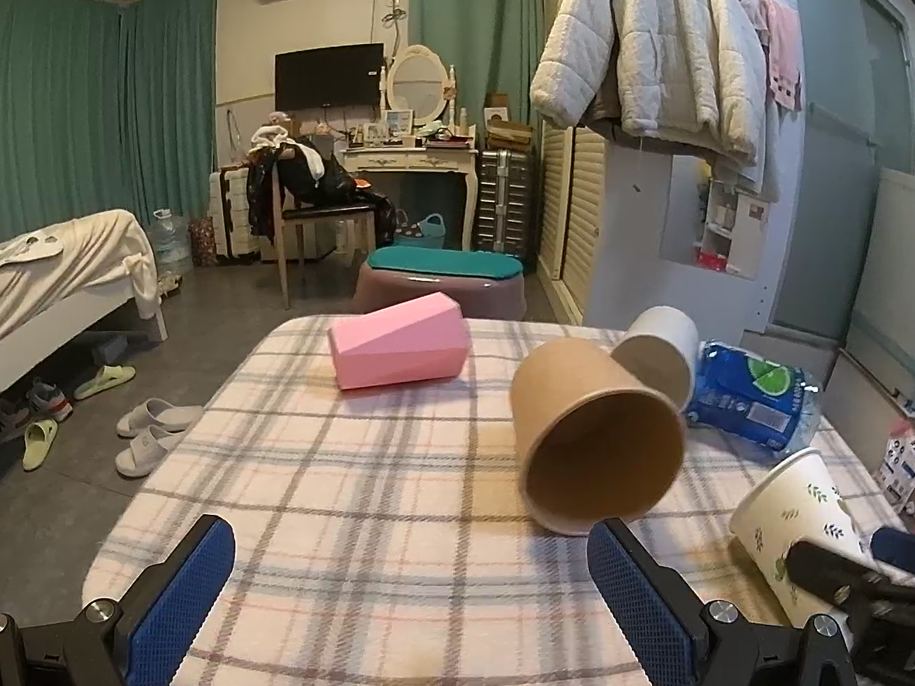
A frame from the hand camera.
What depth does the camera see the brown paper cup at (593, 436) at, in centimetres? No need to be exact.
26 centimetres
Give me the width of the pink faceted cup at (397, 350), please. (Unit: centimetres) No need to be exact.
6 centimetres
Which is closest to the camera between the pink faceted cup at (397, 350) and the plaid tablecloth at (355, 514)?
The plaid tablecloth
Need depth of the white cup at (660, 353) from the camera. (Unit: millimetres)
269 millimetres
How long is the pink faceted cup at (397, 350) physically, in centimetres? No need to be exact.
10 centimetres
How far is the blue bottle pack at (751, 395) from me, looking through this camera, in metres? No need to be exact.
0.24 metres
